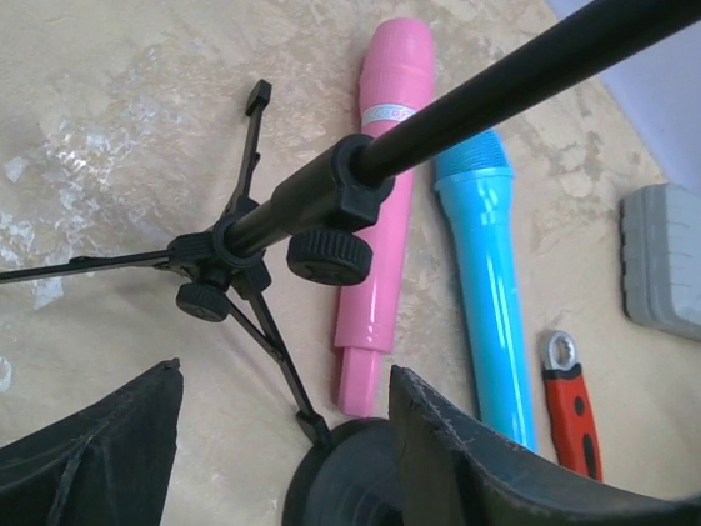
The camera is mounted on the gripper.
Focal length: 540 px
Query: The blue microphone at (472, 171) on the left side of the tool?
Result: no
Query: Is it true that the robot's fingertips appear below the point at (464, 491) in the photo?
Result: no
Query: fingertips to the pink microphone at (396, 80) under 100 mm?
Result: no
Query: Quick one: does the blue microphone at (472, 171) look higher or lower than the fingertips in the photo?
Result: higher
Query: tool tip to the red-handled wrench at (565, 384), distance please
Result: approximately 303 mm
